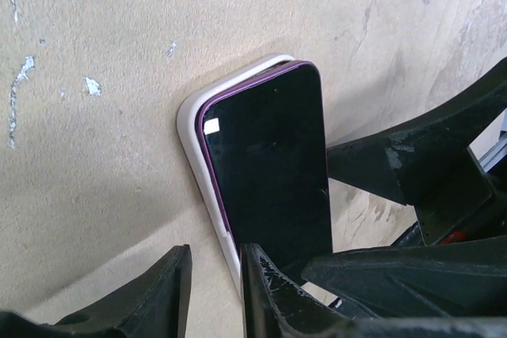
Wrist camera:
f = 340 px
Prompt: Gripper needs clearance from the white case at (188,110). Right or left? Answer in JSON.
Response: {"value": "right"}

Prompt: To line up with the phone at (261,132), should the gripper slide right or left? Answer in JSON.
Response: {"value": "right"}

Prompt: After the gripper moves 3 centimeters in its pointing direction, are the fingertips beyond the point level with the phone at (261,132)? Answer in JSON.
Response: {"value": false}

